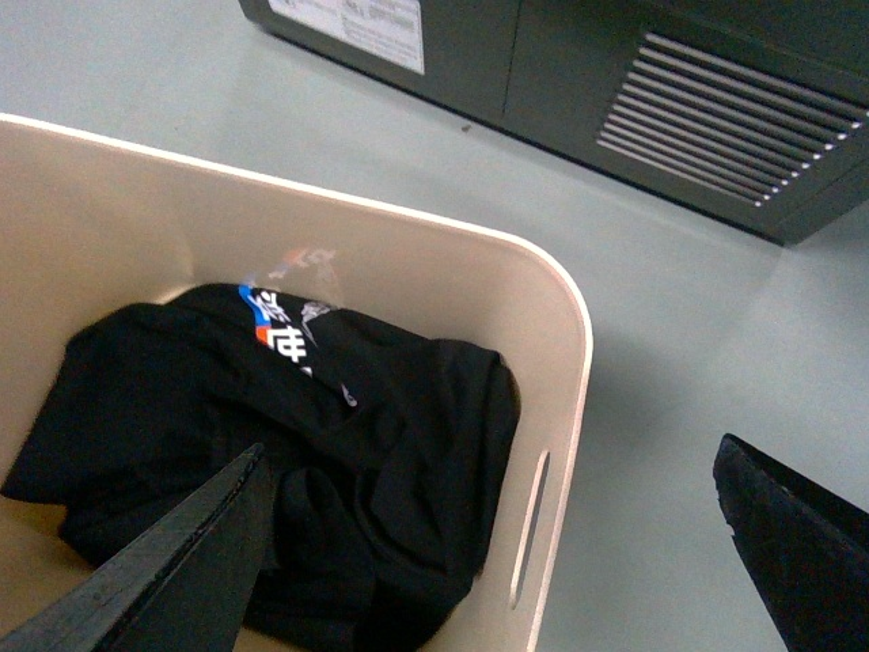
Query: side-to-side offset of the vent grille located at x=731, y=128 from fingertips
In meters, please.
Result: 0.207 meters to the right, approximately.
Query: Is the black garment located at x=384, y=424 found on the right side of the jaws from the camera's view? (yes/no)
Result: No.
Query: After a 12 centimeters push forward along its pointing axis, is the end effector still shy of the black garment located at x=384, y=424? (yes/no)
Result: Yes.
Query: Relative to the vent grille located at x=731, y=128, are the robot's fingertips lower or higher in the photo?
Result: In the photo, the robot's fingertips appear lower than the vent grille located at x=731, y=128.
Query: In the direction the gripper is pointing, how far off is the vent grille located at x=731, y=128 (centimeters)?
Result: Roughly 33.9 centimeters.
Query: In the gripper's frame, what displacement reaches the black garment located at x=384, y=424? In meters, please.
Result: It's 0.043 meters to the left, 0.169 meters down and 0.212 meters forward.
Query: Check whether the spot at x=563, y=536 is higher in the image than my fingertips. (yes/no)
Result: No.
